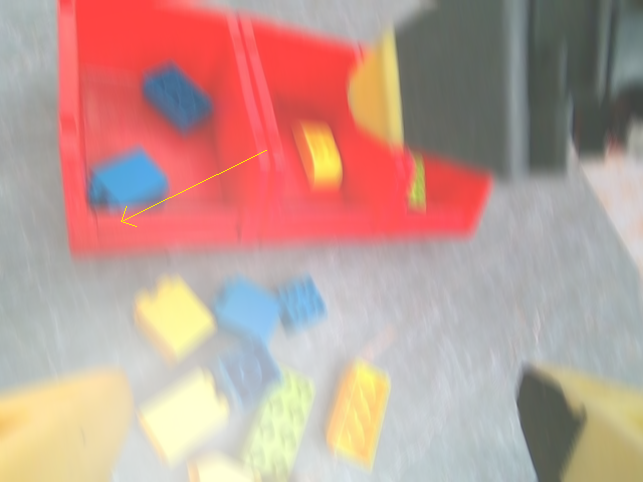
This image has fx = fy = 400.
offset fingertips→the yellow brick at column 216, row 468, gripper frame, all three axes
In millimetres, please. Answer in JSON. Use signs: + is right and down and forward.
{"right_mm": -59, "down_mm": 138, "forward_mm": 73}

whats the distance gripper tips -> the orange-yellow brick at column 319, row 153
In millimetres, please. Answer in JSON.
{"estimate_mm": 299}

